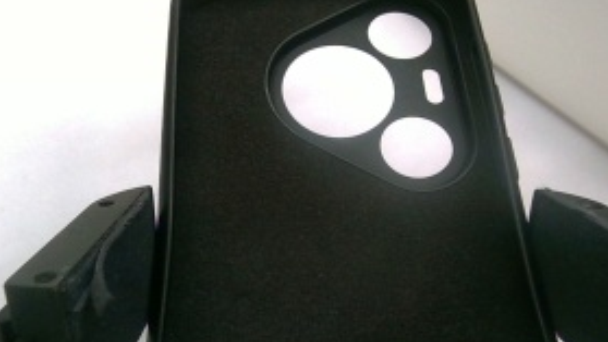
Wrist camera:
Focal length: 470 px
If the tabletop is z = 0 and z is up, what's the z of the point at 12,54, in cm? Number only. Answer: 0.0
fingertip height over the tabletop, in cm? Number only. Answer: 6.9
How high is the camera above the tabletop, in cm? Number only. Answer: 15.5
